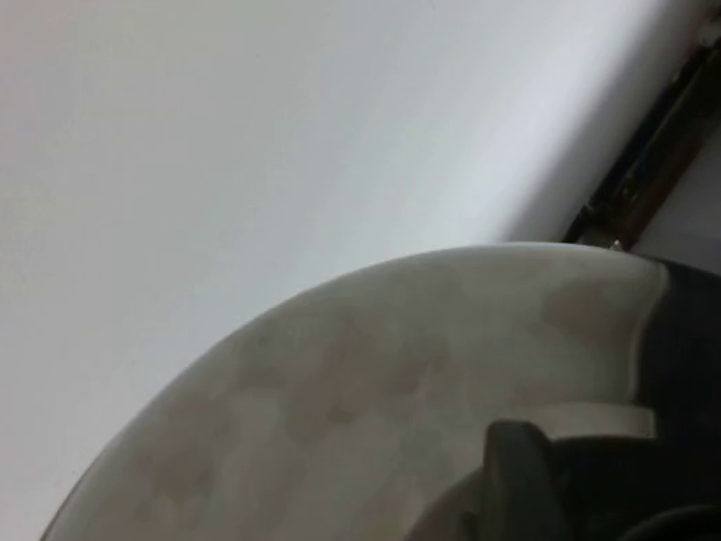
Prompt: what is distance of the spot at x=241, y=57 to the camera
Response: 0.463m

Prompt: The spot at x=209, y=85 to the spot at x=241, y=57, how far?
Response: 0.026m

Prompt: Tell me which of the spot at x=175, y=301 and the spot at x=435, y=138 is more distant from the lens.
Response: The spot at x=435, y=138

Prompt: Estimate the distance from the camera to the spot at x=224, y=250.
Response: 0.575m

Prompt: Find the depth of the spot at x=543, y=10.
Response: 0.833m

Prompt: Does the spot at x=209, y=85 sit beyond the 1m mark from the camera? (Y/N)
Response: N

